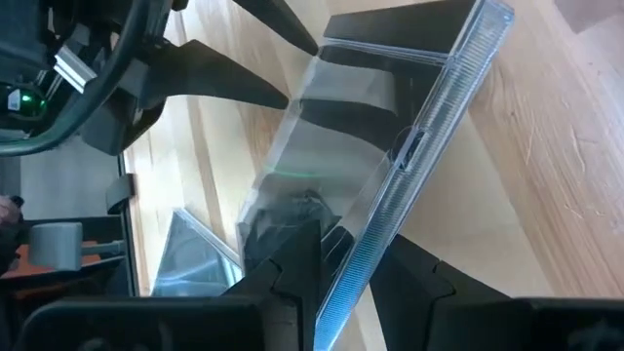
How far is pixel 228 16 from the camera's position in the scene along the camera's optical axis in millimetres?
251

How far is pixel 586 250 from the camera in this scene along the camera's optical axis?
0.369 ft

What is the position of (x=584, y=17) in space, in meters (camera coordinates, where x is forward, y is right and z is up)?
(0.118, 0.102, 0.060)

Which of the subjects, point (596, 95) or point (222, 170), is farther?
point (222, 170)

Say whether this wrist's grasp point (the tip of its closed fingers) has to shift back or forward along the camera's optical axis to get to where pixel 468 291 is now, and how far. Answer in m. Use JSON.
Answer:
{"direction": "back", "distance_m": 0.049}

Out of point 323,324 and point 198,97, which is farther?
point 198,97

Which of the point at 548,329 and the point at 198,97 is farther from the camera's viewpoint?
the point at 198,97

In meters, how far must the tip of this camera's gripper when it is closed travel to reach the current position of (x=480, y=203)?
0.066

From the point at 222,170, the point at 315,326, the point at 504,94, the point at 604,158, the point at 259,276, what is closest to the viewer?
the point at 259,276

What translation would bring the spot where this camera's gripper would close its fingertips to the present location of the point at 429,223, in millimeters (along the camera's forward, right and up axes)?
(37, 43, -3)

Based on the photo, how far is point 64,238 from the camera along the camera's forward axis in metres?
0.632

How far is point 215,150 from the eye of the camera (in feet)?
0.812

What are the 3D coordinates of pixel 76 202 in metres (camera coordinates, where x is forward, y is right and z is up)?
(2.305, -1.736, -0.185)

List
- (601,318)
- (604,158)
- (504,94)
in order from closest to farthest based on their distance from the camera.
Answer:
(601,318) → (604,158) → (504,94)

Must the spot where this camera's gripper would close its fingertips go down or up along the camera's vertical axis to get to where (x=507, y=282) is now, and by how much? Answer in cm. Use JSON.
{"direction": "down", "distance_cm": 2.4}

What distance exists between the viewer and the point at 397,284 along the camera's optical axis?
74 millimetres

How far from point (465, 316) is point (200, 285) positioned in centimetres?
23.1

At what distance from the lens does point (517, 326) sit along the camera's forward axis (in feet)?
0.121

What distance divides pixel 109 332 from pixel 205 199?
22.3 cm

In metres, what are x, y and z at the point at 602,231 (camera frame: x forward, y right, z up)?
(0.110, 0.102, -0.019)

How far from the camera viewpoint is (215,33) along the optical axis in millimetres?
259

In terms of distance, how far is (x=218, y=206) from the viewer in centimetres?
24.0

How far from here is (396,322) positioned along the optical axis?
0.248ft

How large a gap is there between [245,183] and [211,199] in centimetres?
4.1

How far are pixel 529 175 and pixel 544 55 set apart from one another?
0.159 ft

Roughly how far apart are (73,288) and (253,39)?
2.322ft

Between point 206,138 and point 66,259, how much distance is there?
0.577 m
